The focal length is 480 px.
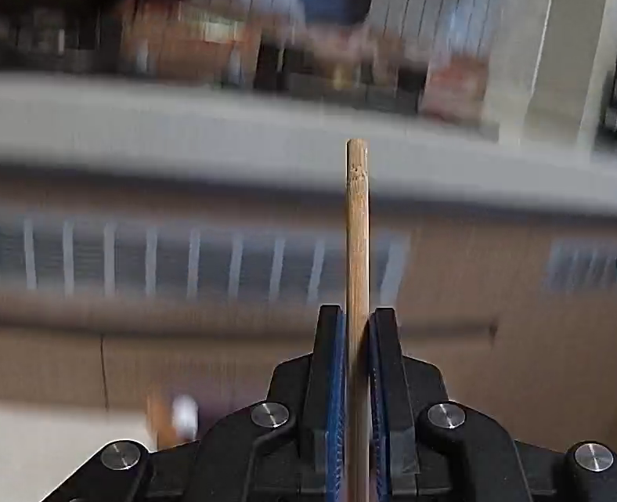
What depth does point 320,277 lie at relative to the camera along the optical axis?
45.6 centimetres

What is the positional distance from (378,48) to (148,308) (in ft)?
2.468

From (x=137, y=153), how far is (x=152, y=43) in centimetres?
60.3

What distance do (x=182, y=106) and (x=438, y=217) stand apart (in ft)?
0.874

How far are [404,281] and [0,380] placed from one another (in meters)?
0.441

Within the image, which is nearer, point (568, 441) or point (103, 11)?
point (103, 11)

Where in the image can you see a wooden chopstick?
(356, 227)

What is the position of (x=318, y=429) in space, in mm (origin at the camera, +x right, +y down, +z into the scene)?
(1, 32, 81)

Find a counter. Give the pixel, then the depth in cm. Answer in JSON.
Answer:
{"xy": [117, 110], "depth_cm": 32.4}

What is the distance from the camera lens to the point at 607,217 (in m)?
0.530

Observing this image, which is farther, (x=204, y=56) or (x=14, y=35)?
(x=204, y=56)

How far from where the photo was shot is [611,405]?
74.5 cm

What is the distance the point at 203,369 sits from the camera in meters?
0.472

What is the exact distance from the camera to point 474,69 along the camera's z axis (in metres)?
0.992

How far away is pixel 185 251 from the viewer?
1.350 ft

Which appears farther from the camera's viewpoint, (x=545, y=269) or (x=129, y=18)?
(x=129, y=18)

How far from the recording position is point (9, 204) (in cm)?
35.4

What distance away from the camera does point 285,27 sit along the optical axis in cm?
87.2

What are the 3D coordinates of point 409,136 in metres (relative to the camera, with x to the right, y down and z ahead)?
(0.084, -0.095, 0.389)
